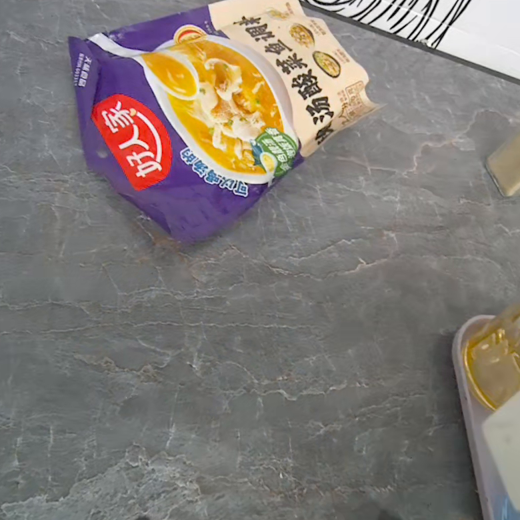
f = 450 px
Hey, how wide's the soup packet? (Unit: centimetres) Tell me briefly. Somewhere near 23.3 cm.
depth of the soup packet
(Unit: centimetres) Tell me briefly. Around 34.3 cm.
